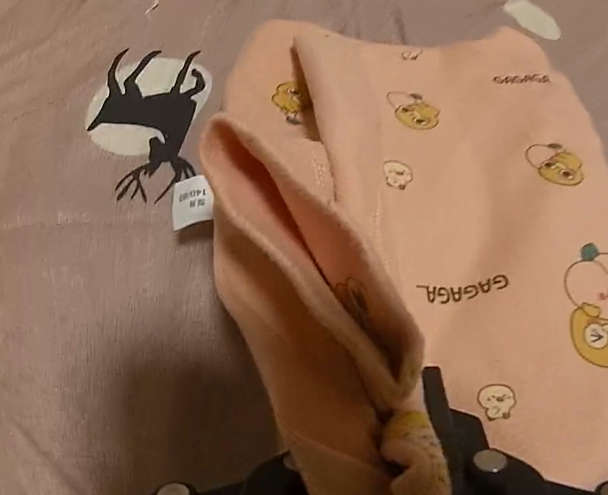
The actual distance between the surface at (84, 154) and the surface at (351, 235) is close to 15.4 centimetres.
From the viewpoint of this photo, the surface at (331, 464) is 7.4 centimetres away.
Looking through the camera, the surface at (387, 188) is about 14.9 centimetres away.
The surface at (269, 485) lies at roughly 7.2 centimetres from the camera.
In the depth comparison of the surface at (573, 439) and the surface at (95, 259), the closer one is the surface at (573, 439).
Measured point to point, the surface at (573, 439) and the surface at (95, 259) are 18.9 centimetres apart.
